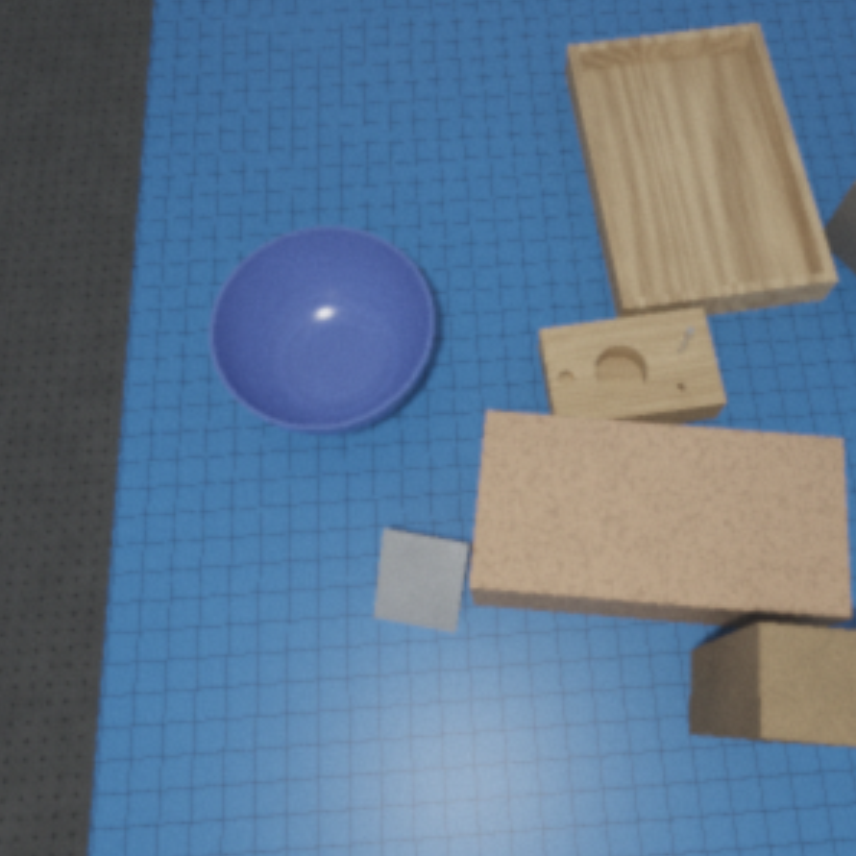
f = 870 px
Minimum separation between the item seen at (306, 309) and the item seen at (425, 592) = 70 mm
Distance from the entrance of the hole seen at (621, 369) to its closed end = 21 mm
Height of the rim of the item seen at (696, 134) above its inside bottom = 24 mm
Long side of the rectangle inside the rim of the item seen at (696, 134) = 230 mm
